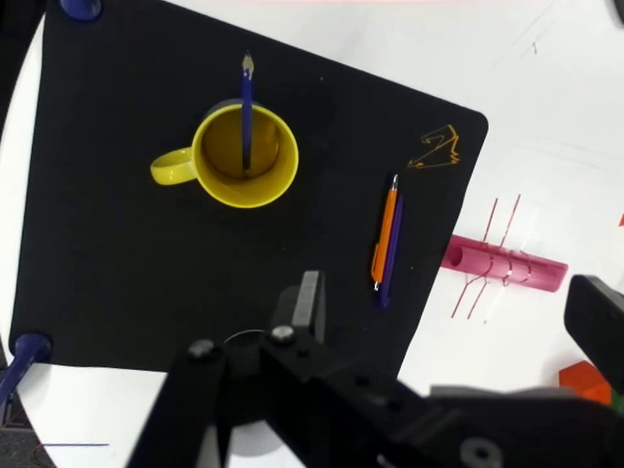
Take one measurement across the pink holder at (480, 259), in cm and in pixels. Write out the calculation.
Real size ≈ 4.2 cm
Opposite edges: (501, 280), (509, 249)
Size in the image = √((509 - 501)² + (280 - 249)²) = 32 px
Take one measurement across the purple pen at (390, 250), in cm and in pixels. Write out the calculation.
Real size ≈ 13.7 cm
Opposite edges: (382, 307), (399, 195)
Size in the image = √((399 - 382)² + (307 - 195)²) = 113 px
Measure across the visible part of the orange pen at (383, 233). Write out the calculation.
Real size ≈ 13.6 cm
Opposite edges: (374, 289), (394, 176)
Size in the image = √((394 - 374)² + (289 - 176)²) = 115 px
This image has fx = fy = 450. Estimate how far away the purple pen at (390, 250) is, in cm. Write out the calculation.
Depth = focal length × real size / size in the image = 450 × 13.7 / 113 = 54.6 cm
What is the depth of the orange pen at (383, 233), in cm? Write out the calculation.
Depth = focal length × real size / size in the image = 450 × 13.6 / 115 = 53.2 cm
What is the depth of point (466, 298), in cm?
57.7
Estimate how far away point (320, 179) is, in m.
0.470
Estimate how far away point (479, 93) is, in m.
0.487
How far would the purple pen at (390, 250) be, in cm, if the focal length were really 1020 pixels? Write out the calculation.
Depth = focal length × real size / size in the image = 1020 × 13.7 / 113 = 123.7 cm
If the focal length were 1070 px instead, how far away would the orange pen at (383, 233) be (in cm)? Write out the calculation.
Depth = focal length × real size / size in the image = 1070 × 13.6 / 115 = 126.5 cm
